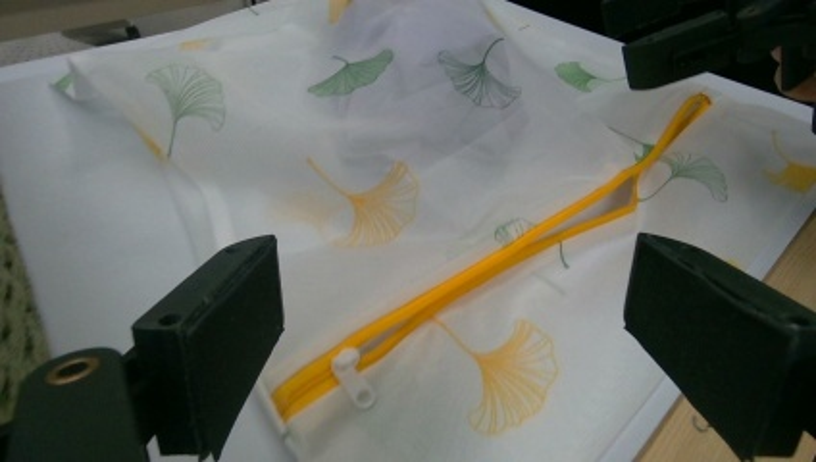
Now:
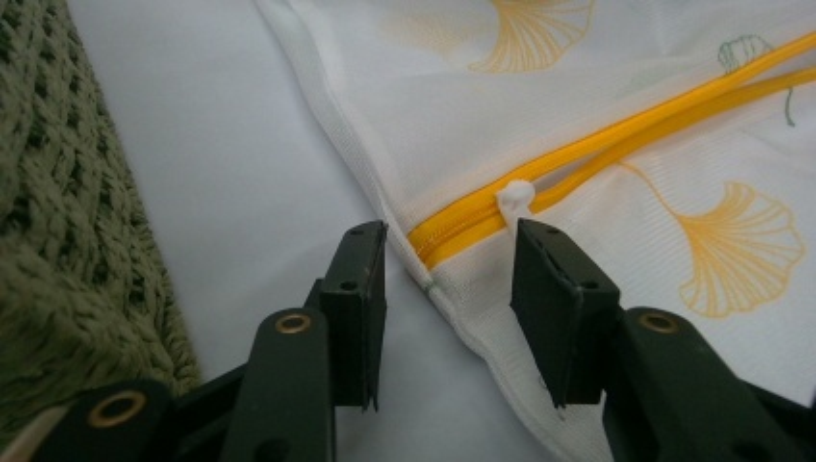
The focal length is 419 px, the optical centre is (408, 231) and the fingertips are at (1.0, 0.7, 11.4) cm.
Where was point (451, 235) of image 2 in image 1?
[300, 395]
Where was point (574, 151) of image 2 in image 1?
[390, 320]
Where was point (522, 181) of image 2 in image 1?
[350, 349]
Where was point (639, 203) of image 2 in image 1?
[445, 349]
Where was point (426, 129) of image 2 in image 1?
[290, 307]
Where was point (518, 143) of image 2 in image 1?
[357, 312]
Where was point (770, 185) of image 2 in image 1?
[544, 321]
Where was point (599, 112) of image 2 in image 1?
[419, 278]
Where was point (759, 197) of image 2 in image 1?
[535, 331]
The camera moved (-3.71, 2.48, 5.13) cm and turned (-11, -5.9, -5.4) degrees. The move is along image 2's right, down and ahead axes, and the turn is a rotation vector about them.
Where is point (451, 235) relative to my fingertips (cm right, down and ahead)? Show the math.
Same point in image 1: (300, 395)
Lens distortion: small
Without the rotation = (300, 395) rotated by (11, 5.9, 5.4) degrees = (339, 297)
Disparity in x = 339 - 451 = -112 px
Pixels from centre = 339 - 408 = -69 px
Depth = (focal length * move right - pixels from centre * move ahead) / disparity = (419 * (-3.71) - (-69) * 5.13) / (-112) = (-1554.49 - (-353.97)) / (-112) = -1200.52 / (-112) = 10.7 cm
Right of the camera = (x - centre x) * depth / focal length = (451 - 408) * 10.7 / 419 = 1.1 cm
Down from the camera = (y - centre y) * depth / focal length = (235 - 231) * 10.7 / 419 = 0.1 cm
Offset = (right, down, depth) - fingertips = (1.1, 0.1, 10.7) - (1.0, 0.7, 11.4) = (0.1, -0.6, -0.7) cm
Between the fingers? yes
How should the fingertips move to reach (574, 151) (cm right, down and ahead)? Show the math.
Same point in image 1: (390, 320)
Lens distortion: small
Without the rotation = (390, 320) rotated by (11, 5.9, 5.4) degrees = (429, 238)
Disparity in x = 429 - 574 = -145 px
Pixels from centre = 429 - 408 = 21 px
Depth = (focal length * move right - pixels from centre * move ahead) / disparity = (419 * (-3.71) - 21 * 5.13) / (-145) = (-1554.49 - 107.73) / (-145) = -1662.22 / (-145) = 11.5 cm
Right of the camera = (x - centre x) * depth / focal length = (574 - 408) * 11.5 / 419 = 4.6 cm
Down from the camera = (y - centre y) * depth / focal length = (151 - 231) * 11.5 / 419 = -2.2 cm
Offset = (right, down, depth) - fingertips = (4.6, -2.2, 11.5) - (1.0, 0.7, 11.4) = (3.6, -2.9, 0.1) cm
Between the fingers? no
